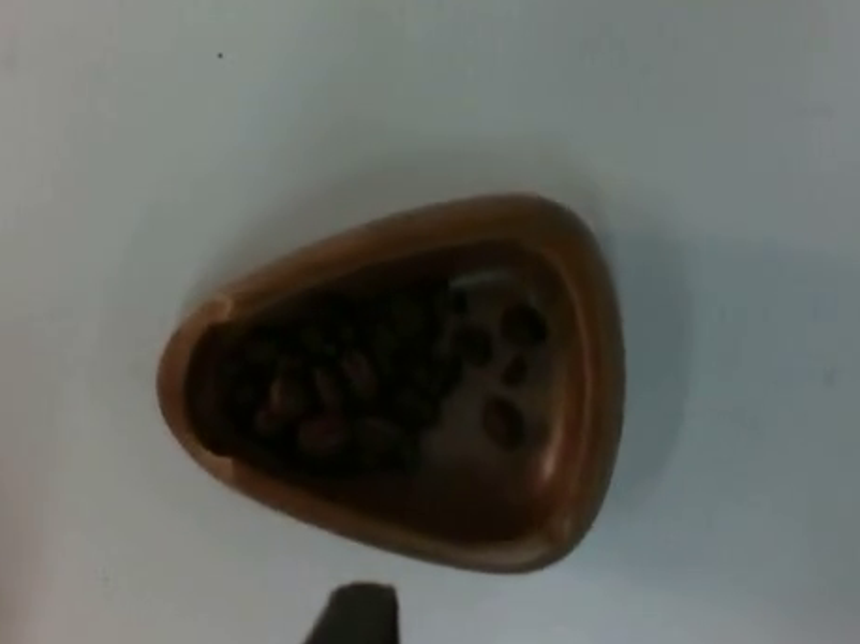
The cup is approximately 6.8 centimetres in width.
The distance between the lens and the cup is 23.2 centimetres.
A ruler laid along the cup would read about 9.7 centimetres.
